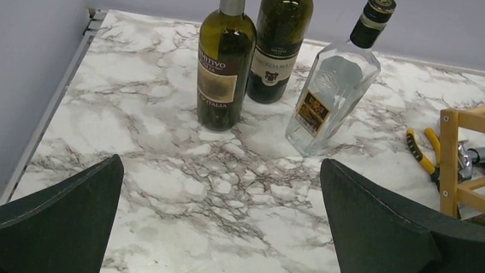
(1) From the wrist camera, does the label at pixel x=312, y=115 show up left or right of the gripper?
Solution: Right.
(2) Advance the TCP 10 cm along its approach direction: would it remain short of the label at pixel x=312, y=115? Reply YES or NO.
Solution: YES.
